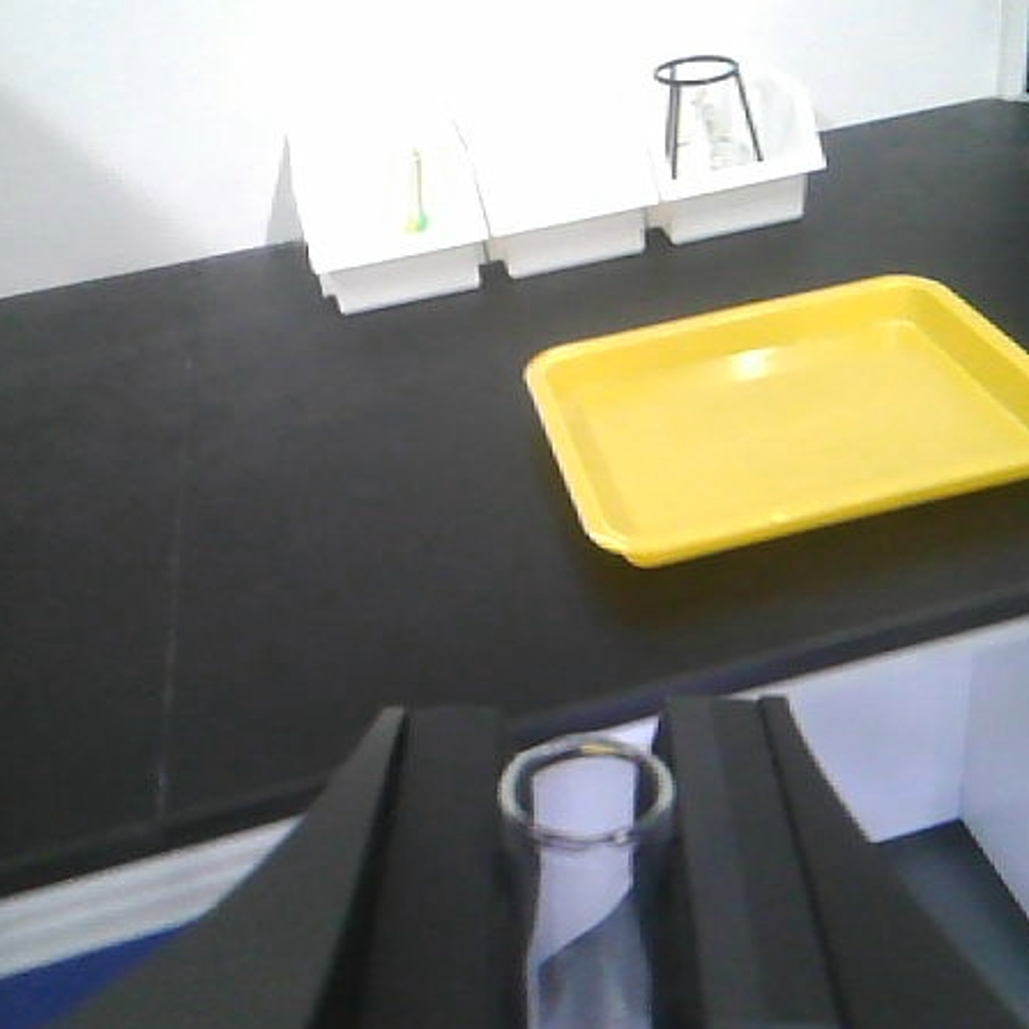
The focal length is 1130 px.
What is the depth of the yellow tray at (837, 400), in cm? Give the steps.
Actual size ≈ 32.7 cm
Edge pixels: (561, 467), (1027, 355)
Size in pixels = √((1027 − 561)² + (467 − 355)²) = 479 px
Depth = focal length × actual size ÷ size in pixels = 1130 × 32.7 ÷ 479 = 77.1 cm
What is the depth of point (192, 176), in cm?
112.2
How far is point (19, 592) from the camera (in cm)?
73.2
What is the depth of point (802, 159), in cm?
102.5
